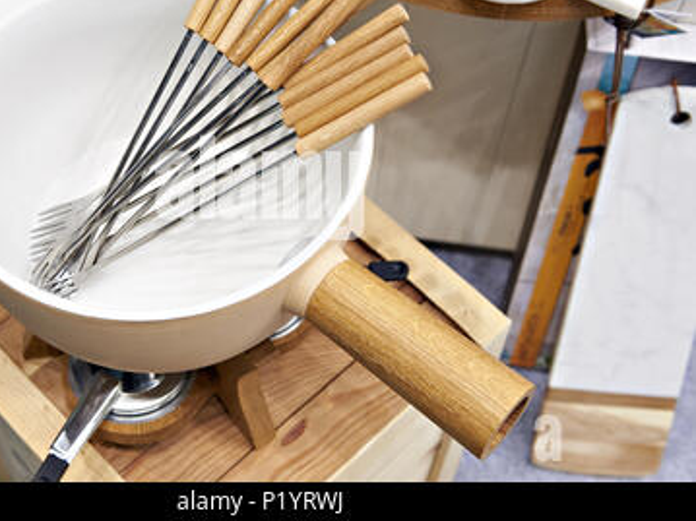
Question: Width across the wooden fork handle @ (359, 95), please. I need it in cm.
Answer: About 1.0 centimeters across.

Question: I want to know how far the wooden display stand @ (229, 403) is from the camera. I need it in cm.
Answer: Roughly 86.0 centimeters.

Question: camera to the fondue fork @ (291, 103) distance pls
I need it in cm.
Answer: 75.8 centimeters or so.

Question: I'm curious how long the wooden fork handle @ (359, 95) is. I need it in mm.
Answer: Looks like 70 millimeters.

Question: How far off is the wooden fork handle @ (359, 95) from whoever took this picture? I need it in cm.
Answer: Its depth is about 73.8 centimeters.

